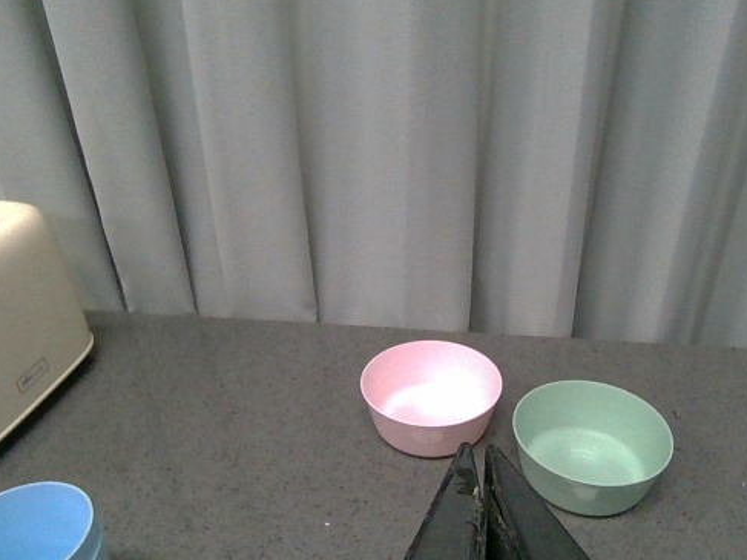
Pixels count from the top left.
Camera-to-pink bowl near (433, 392) range? Reply in plain English.
Answer:
It's 22.5 in away.
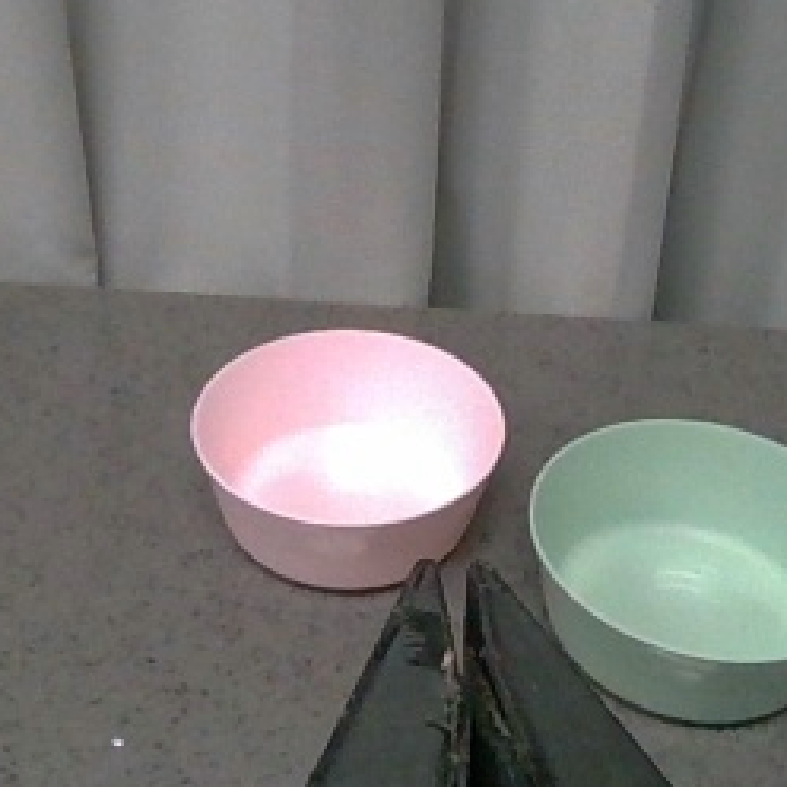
Camera-to-green bowl near (712, 566) range? Reply in plain English.
Answer:
It's 18.8 in away.
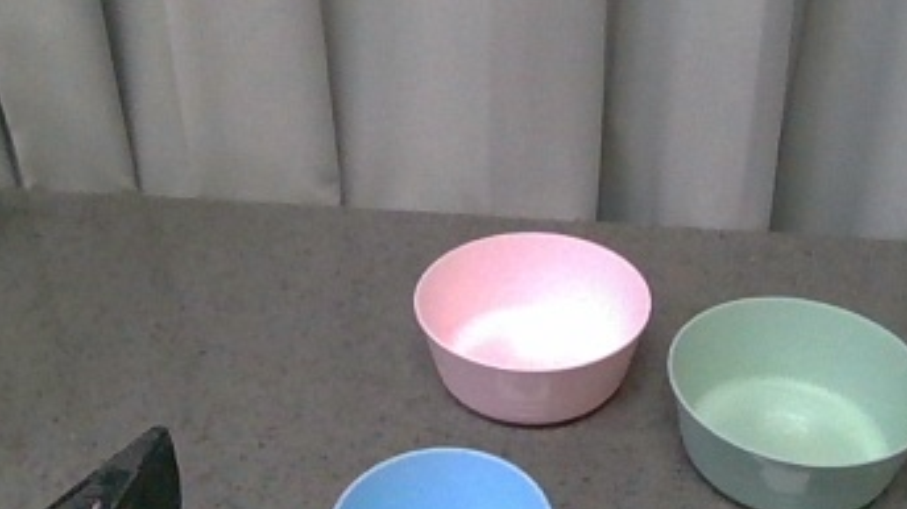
Camera-to-pink bowl near (533, 320) range? Reply in plain English.
Answer:
It's 23.0 in away.
